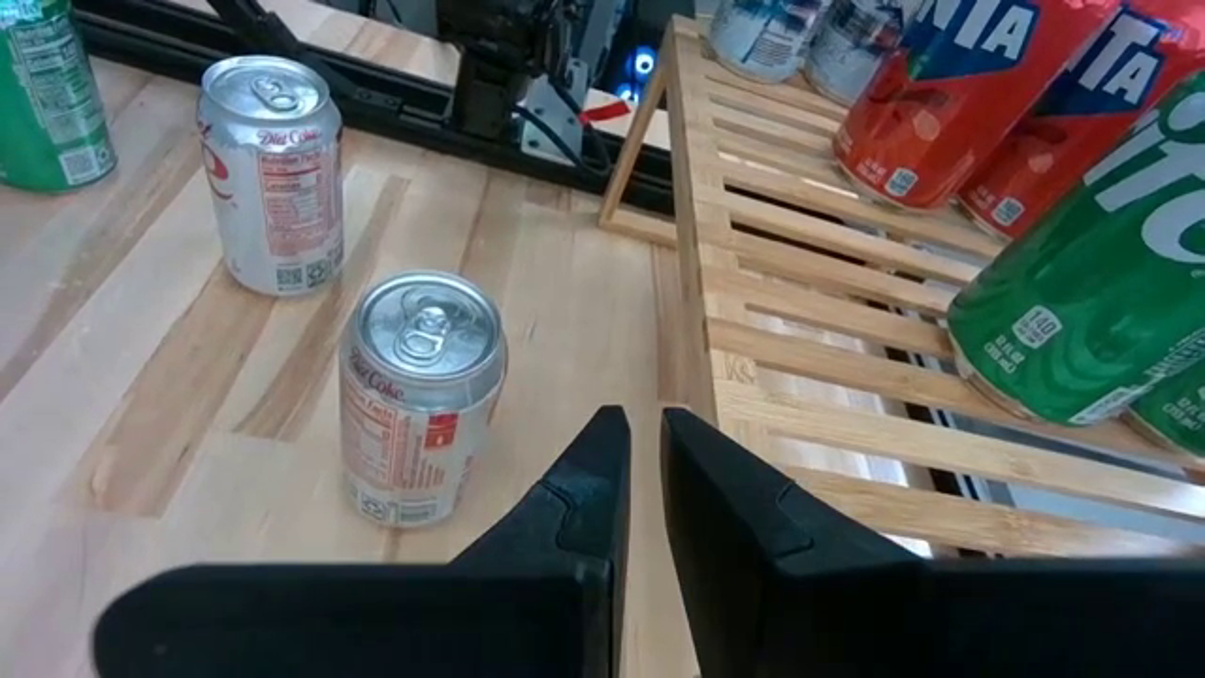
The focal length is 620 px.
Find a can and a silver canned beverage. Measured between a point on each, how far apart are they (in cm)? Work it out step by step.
Can: pixel (270, 123), depth ≈ 28.2 cm
Silver canned beverage: pixel (759, 34), depth ≈ 33.5 cm
Offset in the image plane ≈ 25.0 cm
Depth offset = 33.5 − 28.2 = 5.3 cm
Straight-line distance = √(offset in the image plane² + depth offset²) = √(25.0² + 5.3²) = 25.6 cm
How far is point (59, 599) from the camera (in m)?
0.241
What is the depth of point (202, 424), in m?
0.301
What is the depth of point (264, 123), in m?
0.281
